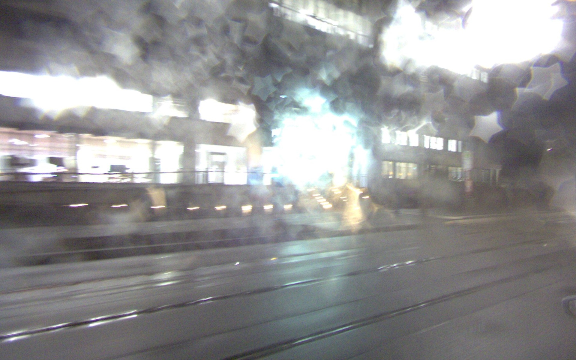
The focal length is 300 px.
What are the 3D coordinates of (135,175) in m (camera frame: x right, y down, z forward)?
(-9.73, -0.39, 18.59)

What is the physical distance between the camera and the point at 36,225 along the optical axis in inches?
382

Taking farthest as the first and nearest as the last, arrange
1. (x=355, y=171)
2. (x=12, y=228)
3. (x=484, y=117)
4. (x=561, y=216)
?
(x=484, y=117), (x=355, y=171), (x=561, y=216), (x=12, y=228)

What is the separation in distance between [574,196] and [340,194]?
33.8 meters

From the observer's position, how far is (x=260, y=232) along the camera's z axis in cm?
903

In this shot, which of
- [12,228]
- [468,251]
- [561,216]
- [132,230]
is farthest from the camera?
[561,216]

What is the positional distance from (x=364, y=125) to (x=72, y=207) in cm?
2364

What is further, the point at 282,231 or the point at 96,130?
the point at 96,130

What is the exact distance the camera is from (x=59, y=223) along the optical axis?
33.2 ft

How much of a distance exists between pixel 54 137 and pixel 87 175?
256 cm

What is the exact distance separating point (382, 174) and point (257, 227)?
56.1 feet

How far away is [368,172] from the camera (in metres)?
28.6

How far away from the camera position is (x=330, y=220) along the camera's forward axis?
40.4ft

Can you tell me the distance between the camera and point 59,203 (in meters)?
11.7

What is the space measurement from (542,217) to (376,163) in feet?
49.4

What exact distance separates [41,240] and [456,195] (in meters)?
24.2

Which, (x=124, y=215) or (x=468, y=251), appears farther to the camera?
(x=124, y=215)

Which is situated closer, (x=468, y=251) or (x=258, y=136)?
(x=468, y=251)

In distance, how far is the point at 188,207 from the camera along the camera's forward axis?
13.2 metres

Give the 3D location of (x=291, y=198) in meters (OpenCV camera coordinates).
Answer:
(0.05, 1.04, 19.33)

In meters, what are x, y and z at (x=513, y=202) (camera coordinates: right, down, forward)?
(20.56, 1.75, 27.22)

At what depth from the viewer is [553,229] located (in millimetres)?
10906

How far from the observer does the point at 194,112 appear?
66.9ft
